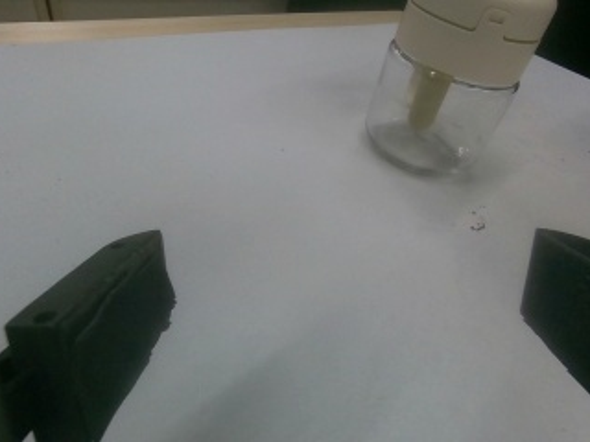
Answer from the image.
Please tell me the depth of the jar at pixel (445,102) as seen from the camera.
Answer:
23.4 centimeters
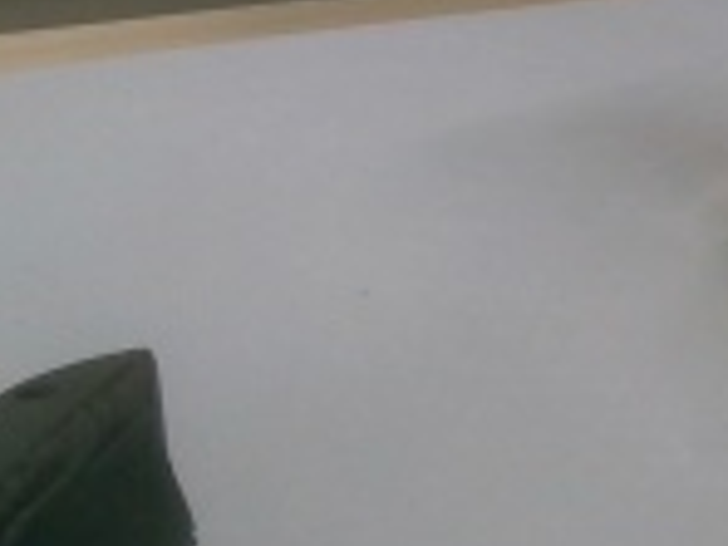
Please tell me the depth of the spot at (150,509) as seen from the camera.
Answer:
9.0 centimeters
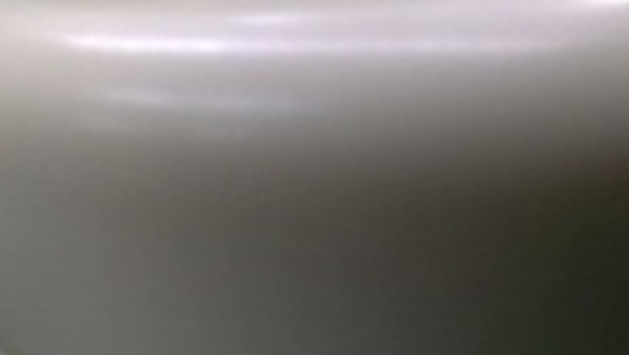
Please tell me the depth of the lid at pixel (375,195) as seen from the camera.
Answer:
4.2 centimeters
